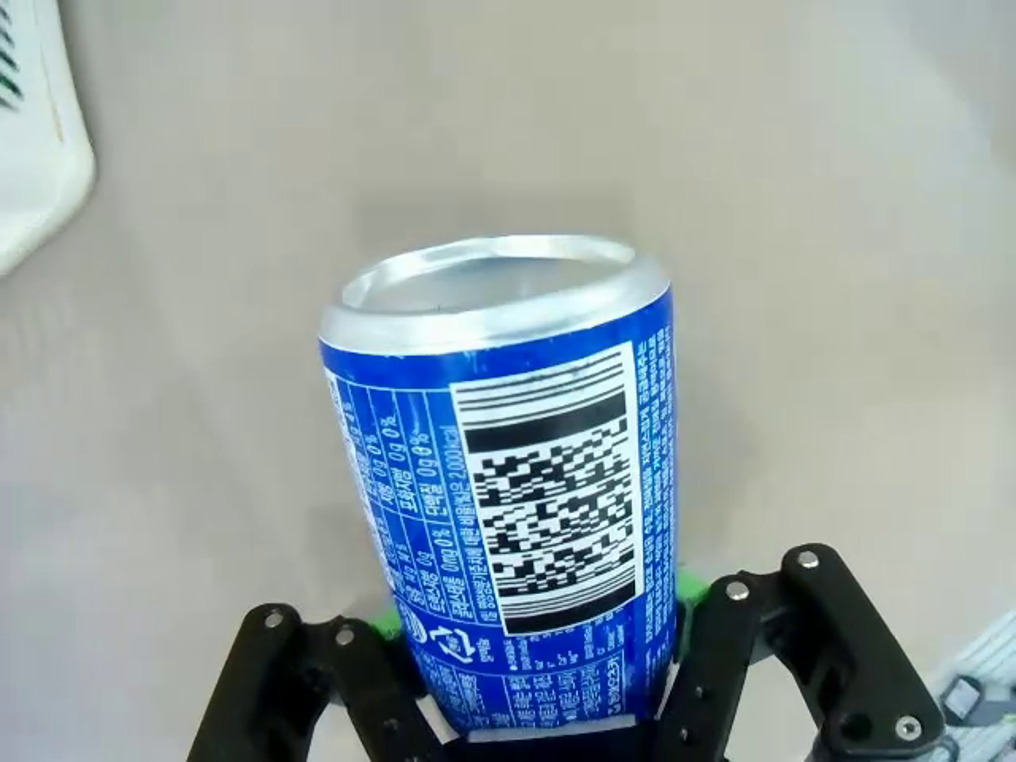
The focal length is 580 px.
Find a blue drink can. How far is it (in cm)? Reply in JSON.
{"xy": [499, 369], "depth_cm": 7.6}
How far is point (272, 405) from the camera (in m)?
0.17
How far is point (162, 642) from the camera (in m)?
0.18
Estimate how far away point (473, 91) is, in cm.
15.1
